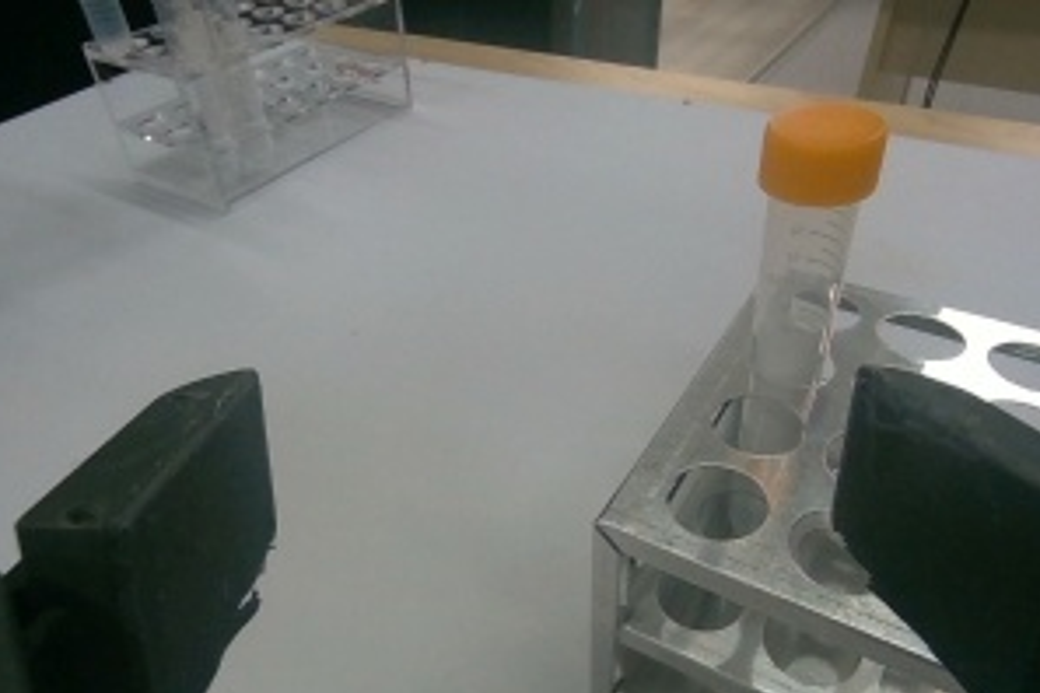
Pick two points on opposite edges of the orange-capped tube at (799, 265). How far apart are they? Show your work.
Actual size ≈ 6.0 cm
Endpoints: (773, 397), (832, 102)
Size in the image = √((832 - 773)² + (397 - 102)²) = 301 px
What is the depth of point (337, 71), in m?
0.458
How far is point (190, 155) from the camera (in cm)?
39.4
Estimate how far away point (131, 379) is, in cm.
29.7
